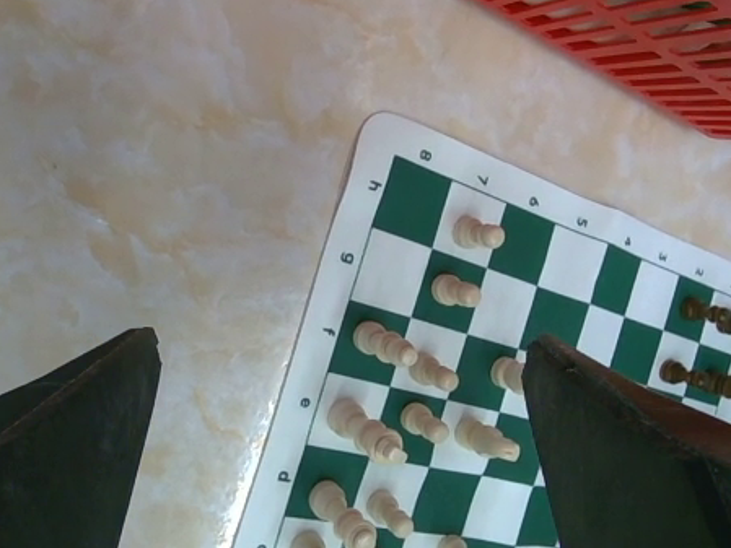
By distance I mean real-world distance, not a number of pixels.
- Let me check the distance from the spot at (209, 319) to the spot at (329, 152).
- 9.6 centimeters
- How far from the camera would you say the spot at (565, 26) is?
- 31.6 centimeters
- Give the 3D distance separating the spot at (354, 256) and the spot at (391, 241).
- 2.1 centimeters
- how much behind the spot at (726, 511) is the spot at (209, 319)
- 21.0 centimeters
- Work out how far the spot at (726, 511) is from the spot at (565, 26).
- 29.1 centimeters
